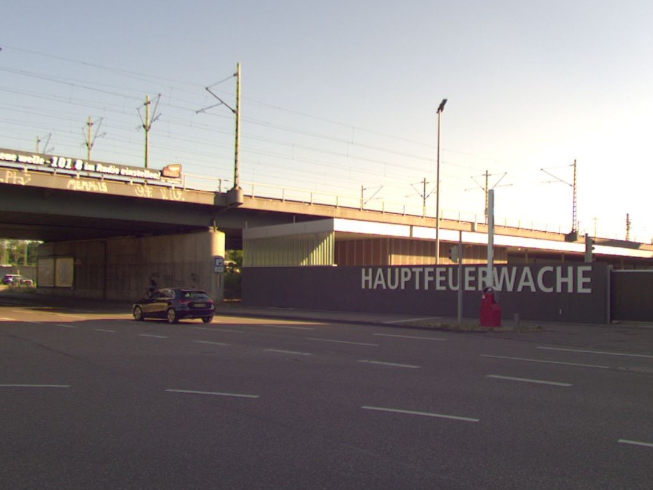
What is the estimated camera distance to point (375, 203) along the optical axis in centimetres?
4769

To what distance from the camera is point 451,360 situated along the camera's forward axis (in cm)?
1273

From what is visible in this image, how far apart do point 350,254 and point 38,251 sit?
111 feet

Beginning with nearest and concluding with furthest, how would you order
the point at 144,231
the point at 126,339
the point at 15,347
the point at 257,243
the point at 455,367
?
1. the point at 455,367
2. the point at 15,347
3. the point at 126,339
4. the point at 257,243
5. the point at 144,231

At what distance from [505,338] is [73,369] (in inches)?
525

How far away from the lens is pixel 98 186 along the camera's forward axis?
3477cm

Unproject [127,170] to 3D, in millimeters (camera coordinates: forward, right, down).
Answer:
(35779, -11362, -4179)

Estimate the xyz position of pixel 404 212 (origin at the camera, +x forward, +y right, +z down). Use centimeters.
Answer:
(4960, 651, -258)

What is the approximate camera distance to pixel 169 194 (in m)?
37.2

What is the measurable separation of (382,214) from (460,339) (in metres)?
29.4

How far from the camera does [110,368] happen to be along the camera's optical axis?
1108 cm

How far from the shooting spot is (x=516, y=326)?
20.7 meters

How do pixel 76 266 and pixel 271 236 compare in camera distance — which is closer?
pixel 271 236

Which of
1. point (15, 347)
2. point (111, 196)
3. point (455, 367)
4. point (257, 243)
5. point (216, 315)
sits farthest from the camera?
point (257, 243)

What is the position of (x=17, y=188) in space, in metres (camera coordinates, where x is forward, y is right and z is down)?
(34.34, -16.79, -2.98)

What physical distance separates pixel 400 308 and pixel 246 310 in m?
11.6

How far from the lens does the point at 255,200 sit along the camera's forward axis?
41.1 m

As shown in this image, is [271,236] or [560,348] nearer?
[560,348]

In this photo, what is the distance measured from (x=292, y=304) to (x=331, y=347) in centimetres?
1920

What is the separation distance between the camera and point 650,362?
502 inches

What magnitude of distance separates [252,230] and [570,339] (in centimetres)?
2825

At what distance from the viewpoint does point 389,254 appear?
124ft

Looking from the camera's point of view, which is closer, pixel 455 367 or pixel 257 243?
pixel 455 367
